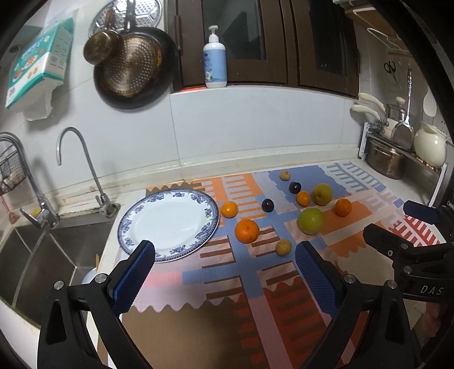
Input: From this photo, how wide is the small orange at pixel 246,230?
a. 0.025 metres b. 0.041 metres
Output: b.
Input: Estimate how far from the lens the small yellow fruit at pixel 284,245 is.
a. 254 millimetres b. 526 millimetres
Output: a.
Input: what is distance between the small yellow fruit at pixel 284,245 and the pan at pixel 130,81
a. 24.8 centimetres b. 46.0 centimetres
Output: b.
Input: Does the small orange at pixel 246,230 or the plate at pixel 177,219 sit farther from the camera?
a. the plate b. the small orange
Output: a.
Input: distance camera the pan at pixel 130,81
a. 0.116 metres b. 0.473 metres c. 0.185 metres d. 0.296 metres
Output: d.
